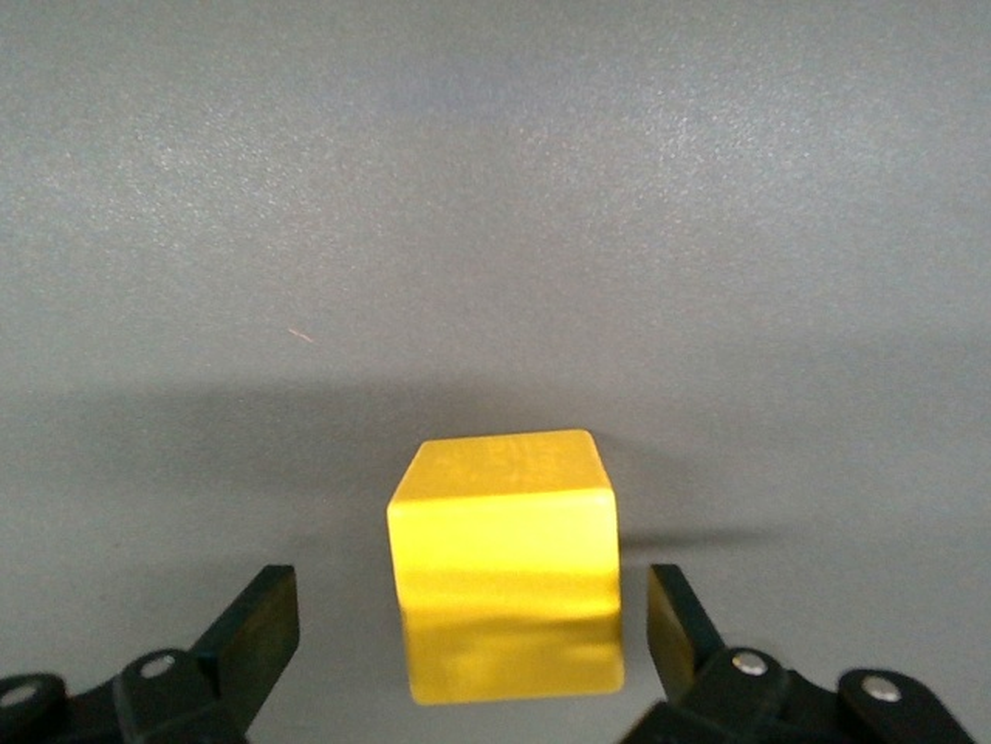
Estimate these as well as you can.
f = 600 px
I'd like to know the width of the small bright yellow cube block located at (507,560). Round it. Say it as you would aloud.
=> five centimetres
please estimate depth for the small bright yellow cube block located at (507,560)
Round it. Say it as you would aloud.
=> twelve centimetres
